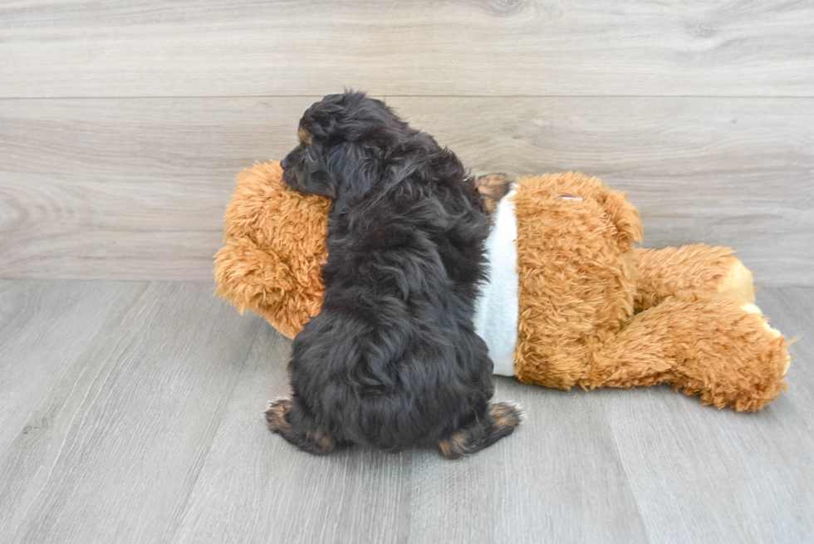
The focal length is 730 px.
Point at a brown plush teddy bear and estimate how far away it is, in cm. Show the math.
Pixel: (543, 291)
Edges: (228, 228), (784, 340)
Size in pixels = √((784 − 228)² + (340 − 228)²) = 567 px
Actual size ≈ 50.7 cm
Distance = focal length × actual size / size in pixels = 730 × 50.7 / 567 = 65.3 cm
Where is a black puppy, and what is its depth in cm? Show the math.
Pixel: (390, 291)
Edges: (373, 100), (403, 446)
Size in pixels = √((403 − 373)² + (446 − 100)²) = 347 px
Actual size ≈ 27.5 cm
Distance = focal length × actual size / size in pixels = 730 × 27.5 / 347 = 57.9 cm
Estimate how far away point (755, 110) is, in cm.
74.6
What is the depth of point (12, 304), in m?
0.841
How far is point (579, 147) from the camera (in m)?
0.766
